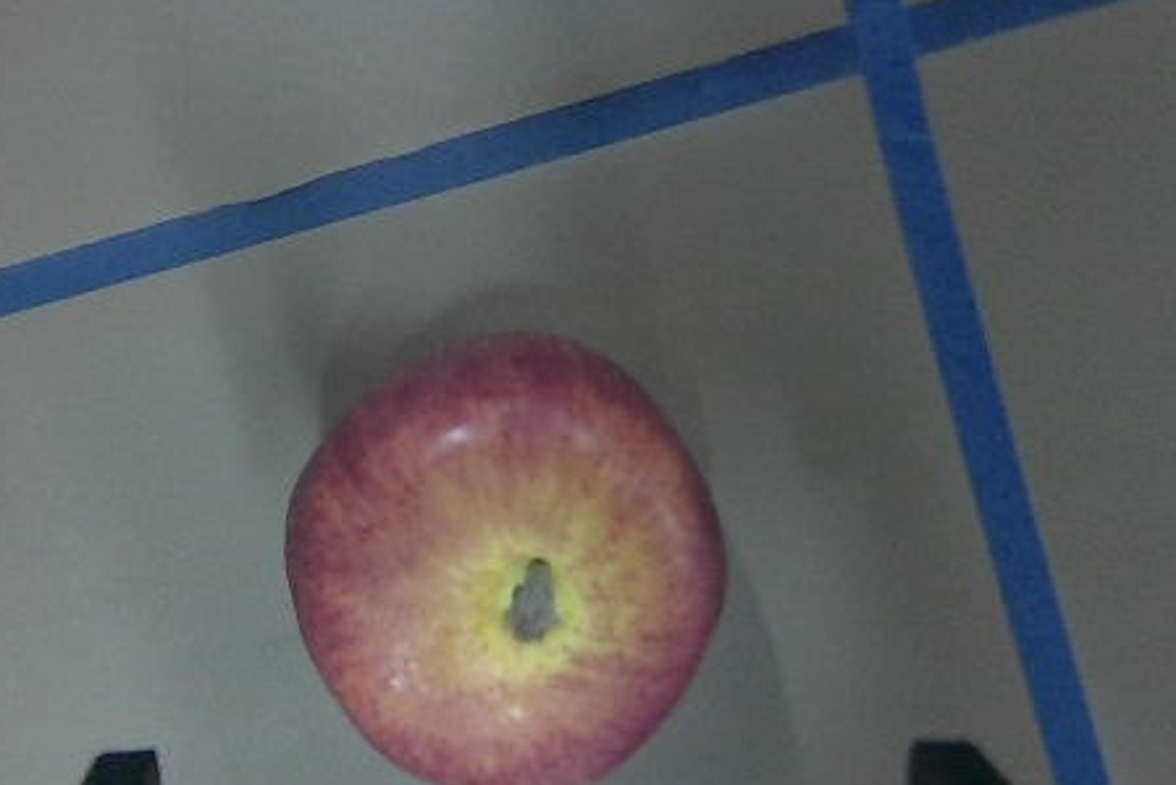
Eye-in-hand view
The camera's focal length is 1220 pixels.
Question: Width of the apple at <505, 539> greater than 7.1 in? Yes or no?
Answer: no

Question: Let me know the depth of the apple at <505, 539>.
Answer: Maybe 8.1 in.

